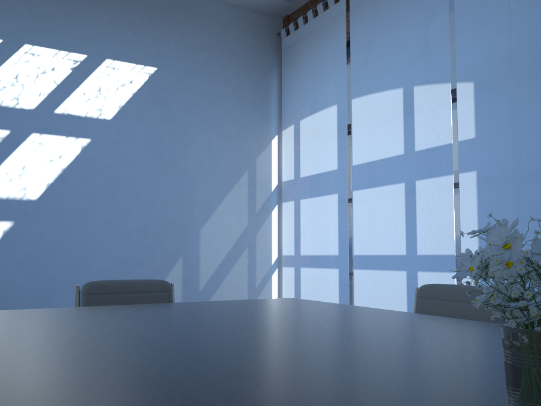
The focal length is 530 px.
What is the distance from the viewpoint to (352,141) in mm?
5224

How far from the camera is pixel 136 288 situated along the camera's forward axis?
9.60 feet

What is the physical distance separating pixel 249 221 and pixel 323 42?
83.7 inches

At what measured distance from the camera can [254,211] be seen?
20.3 ft

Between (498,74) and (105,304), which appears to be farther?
(498,74)

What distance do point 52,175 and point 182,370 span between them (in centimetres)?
445

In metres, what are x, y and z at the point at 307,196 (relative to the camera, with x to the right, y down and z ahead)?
(0.41, -0.07, 5.84)

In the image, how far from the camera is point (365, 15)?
17.0 feet

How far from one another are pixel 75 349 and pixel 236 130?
16.3ft

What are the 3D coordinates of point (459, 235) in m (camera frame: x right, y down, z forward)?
(1.68, 0.29, 4.76)

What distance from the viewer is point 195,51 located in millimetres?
5985

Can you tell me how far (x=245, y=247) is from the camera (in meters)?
6.09

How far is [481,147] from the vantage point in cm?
395

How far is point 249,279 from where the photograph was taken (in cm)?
608

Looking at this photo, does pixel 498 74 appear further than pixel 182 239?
No

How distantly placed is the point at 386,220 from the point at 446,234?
0.68 m

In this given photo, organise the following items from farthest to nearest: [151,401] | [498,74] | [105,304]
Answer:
[498,74] > [105,304] > [151,401]

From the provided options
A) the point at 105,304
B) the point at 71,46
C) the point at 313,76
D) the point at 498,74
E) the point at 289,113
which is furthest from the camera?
the point at 289,113

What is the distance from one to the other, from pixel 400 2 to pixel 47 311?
3954mm

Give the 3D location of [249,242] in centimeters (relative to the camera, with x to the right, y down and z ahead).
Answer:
(-24, 46, 613)

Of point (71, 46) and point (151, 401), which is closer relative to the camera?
point (151, 401)

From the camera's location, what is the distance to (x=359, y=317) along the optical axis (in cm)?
213

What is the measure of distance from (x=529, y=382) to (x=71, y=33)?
18.0 feet
